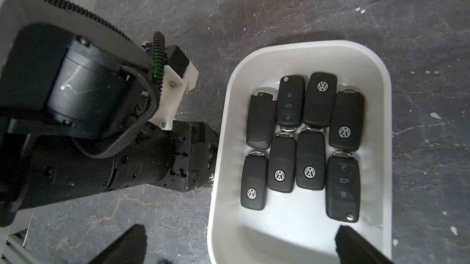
### Is the width of the black VW car key at (x=322, y=82) above 1 centimetre? (yes/no)
yes

